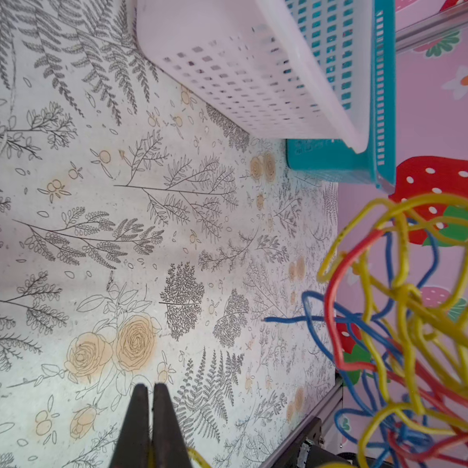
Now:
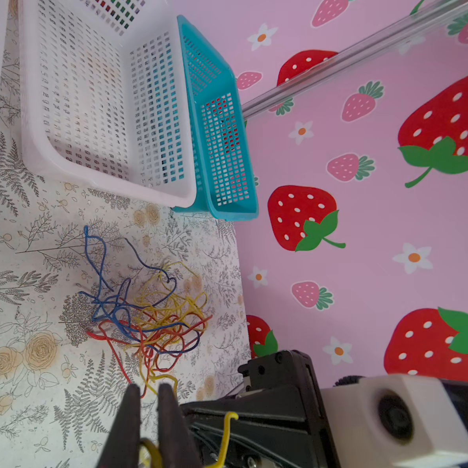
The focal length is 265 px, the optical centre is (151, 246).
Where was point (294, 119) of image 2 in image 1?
[457, 62]
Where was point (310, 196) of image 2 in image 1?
[464, 173]
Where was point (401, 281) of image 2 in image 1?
out of view
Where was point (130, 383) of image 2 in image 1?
[229, 393]
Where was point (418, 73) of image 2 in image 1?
out of view
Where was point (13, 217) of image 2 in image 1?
[114, 126]
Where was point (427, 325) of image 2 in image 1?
out of view
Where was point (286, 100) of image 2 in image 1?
[447, 35]
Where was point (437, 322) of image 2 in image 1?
out of view
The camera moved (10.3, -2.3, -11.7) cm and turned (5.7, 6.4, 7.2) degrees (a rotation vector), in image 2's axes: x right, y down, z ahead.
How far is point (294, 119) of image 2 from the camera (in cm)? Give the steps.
Match in image 1: (457, 62)
Lens distortion: small, but non-square pixels can throw off triangulation
Estimated depth: about 75.0 cm
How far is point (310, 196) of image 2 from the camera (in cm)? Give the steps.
Match in image 1: (464, 173)
Lens distortion: small
With the camera's turn undone = (464, 173) rotated by (-5.7, -6.4, -7.2) degrees = (386, 175)
Shift in x = 386 - 310 = 76 px
Pixels from centre = 386 - 151 = 235 px
Depth = (focal length * move right - pixels from centre * move ahead) / shift = (265 * 10.3 - 235 * (-11.7)) / 76 = (2729.5 - (-2749.5)) / 76 = 5479 / 76 = 72.1 cm
